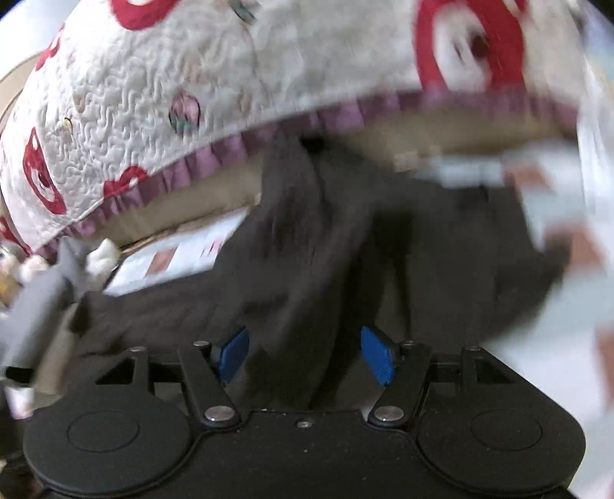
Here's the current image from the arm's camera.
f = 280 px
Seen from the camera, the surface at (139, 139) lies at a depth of 16.0 in.
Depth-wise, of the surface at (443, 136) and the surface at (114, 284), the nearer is the surface at (443, 136).
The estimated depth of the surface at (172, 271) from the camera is 17.5 in.
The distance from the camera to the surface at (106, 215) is 21.0 in.
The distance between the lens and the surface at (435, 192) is 10.6 in.
